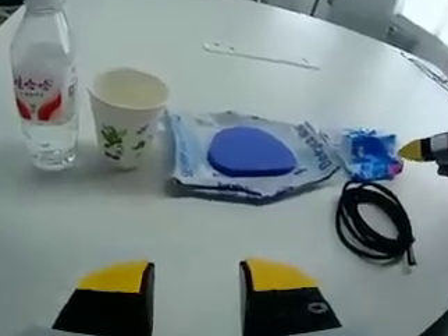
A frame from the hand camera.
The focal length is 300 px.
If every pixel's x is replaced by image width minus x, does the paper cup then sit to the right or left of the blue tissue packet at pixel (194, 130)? Right.
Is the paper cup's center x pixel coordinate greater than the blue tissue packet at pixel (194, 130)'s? No.
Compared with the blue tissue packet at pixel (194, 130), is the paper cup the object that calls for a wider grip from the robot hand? No.
